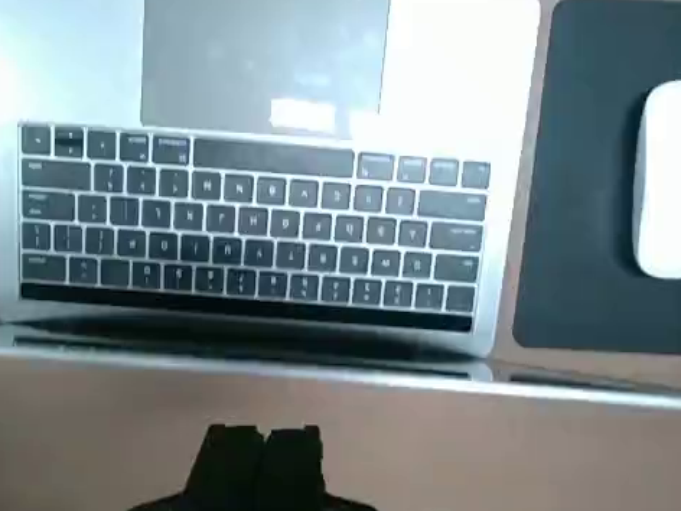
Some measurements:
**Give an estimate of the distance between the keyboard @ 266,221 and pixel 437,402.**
15.8 centimetres

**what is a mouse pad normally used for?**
it gives a computer mouse a smooth surface to slide on.

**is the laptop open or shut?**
it's open

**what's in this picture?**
an open silver laptop seen upside down from above on a light brown table, with a white mouse on a dark pad beside it and a black gripper at the bottom edge.

